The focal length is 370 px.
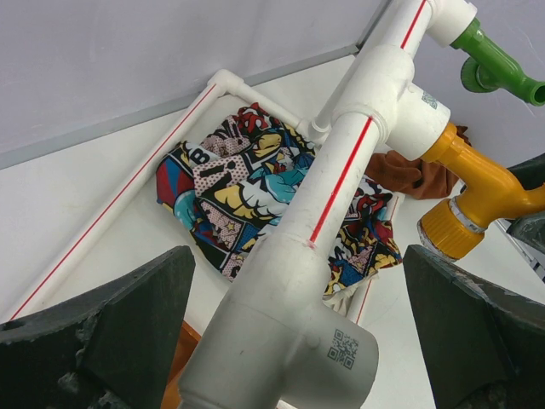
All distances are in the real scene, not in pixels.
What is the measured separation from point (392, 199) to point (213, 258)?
33.4 cm

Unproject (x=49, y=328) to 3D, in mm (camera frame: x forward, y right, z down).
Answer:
(75, -43, 24)

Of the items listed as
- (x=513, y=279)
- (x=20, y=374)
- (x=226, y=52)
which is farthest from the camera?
(x=513, y=279)

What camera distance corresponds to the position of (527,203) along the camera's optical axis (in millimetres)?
214

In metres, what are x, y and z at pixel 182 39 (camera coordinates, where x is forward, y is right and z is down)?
(0.557, -0.132, -0.245)

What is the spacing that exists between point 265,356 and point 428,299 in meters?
0.057

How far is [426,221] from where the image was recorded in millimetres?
241

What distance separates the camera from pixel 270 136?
593 mm

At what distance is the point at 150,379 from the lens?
0.109 metres

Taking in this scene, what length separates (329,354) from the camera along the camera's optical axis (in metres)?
0.130

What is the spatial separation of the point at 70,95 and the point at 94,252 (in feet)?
0.713

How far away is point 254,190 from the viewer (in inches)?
20.83

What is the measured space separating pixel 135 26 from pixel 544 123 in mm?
727

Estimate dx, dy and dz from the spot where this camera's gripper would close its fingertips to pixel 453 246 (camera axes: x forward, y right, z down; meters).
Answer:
(0.085, 0.110, 0.009)

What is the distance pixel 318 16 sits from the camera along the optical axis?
70.3cm

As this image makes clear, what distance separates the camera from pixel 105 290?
0.334 ft

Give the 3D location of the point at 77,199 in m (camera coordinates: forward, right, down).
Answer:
(0.522, -0.265, -0.006)

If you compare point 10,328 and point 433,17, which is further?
point 433,17

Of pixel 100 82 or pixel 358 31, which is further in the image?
pixel 358 31

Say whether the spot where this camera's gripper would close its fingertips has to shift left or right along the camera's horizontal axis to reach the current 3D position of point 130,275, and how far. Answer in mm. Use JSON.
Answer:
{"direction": "left", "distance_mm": 52}

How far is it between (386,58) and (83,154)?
0.483m

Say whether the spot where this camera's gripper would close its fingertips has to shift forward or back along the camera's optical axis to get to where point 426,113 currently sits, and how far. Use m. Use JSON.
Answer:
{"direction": "forward", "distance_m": 0.050}

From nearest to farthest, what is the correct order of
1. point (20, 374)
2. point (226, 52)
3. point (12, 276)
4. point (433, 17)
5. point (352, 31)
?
point (20, 374) < point (433, 17) < point (12, 276) < point (226, 52) < point (352, 31)

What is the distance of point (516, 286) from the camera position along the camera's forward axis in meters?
0.682

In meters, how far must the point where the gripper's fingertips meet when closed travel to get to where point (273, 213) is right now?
0.395

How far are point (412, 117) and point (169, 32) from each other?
445mm

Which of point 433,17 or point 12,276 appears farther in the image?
point 12,276
